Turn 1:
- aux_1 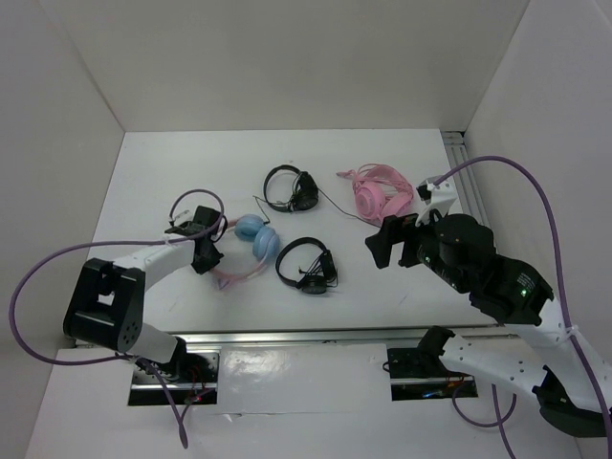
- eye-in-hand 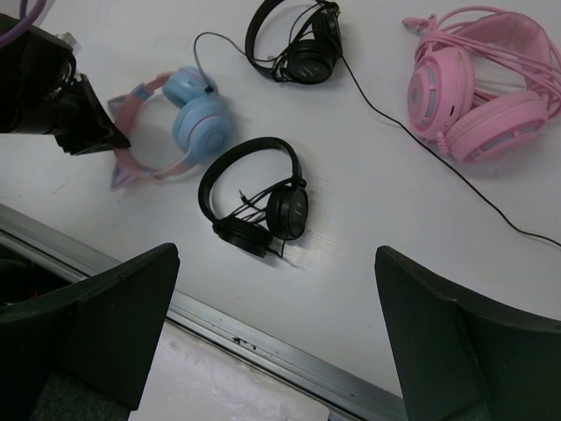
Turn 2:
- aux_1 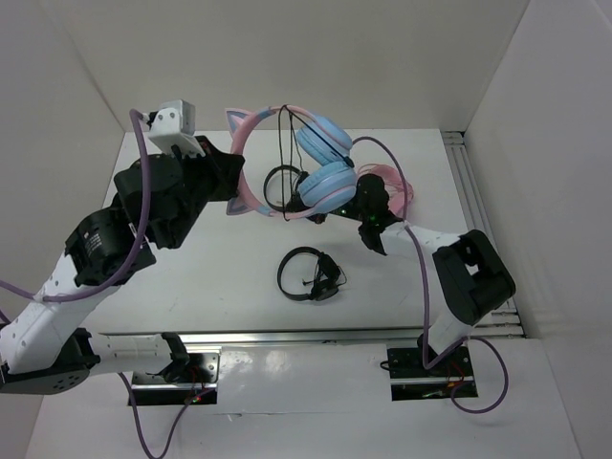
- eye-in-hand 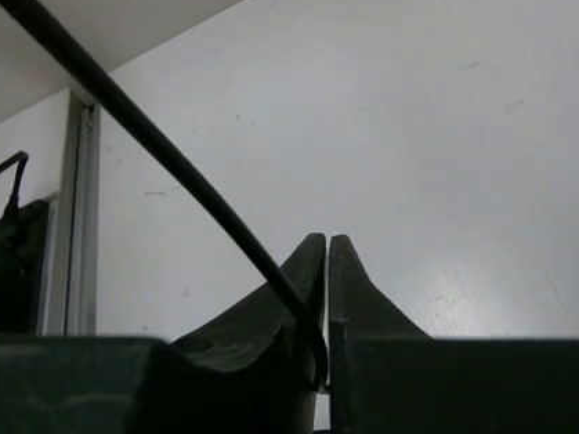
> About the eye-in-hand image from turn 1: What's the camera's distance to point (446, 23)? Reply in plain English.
Measured from the camera, point (446, 23) is 49.5 centimeters away.
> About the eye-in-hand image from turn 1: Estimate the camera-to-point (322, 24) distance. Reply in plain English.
The distance from the camera to point (322, 24) is 47.3 centimeters.
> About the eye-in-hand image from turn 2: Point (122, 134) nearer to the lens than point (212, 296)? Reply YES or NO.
NO.
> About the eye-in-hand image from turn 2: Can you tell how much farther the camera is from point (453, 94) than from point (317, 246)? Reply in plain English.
The front-to-back separation from point (317, 246) back to point (453, 94) is 29.9 centimeters.
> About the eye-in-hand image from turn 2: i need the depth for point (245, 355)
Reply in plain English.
Point (245, 355) is at a depth of 7.0 centimeters.
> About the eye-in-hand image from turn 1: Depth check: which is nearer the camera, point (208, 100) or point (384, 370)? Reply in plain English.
The nearer to the camera, of point (208, 100) and point (384, 370), is point (384, 370).
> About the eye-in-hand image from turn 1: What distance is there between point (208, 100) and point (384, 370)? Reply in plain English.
As the crow flies, point (208, 100) to point (384, 370) is 41.9 centimeters.
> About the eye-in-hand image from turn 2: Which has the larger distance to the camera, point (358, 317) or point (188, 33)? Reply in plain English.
Between point (358, 317) and point (188, 33), the object deeper in the scene is point (188, 33).
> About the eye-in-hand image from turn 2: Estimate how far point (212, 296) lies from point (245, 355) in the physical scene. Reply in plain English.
The distance separating point (245, 355) and point (212, 296) is roughly 36.3 centimeters.
